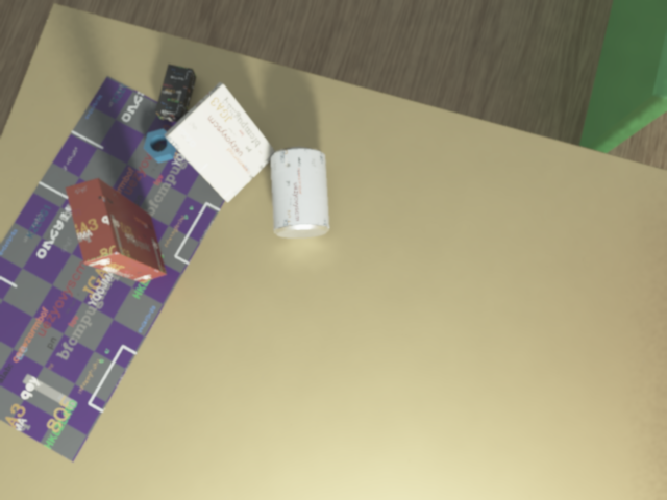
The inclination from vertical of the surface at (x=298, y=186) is 90 degrees.
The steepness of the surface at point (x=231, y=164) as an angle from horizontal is 52 degrees.
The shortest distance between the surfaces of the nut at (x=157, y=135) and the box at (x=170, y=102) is 0.020 metres.
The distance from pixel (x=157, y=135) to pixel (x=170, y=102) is 0.050 metres.
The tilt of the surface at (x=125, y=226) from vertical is 0 degrees.
